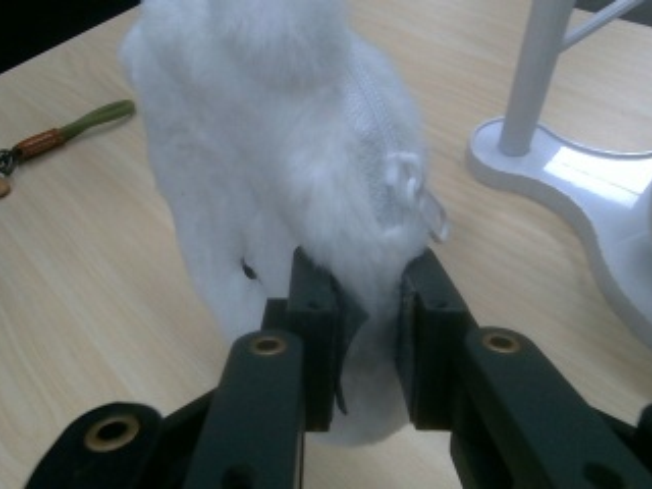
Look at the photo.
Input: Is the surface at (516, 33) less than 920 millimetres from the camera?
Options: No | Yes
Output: Yes
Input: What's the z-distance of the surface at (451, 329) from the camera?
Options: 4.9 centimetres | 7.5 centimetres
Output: 7.5 centimetres
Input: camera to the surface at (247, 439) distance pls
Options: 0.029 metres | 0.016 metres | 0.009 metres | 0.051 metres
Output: 0.051 metres
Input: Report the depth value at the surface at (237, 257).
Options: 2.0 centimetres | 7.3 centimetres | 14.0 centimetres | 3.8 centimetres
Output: 14.0 centimetres
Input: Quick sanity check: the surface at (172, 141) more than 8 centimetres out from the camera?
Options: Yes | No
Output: Yes
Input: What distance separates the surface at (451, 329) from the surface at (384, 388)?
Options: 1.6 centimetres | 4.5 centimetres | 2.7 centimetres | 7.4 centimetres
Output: 2.7 centimetres
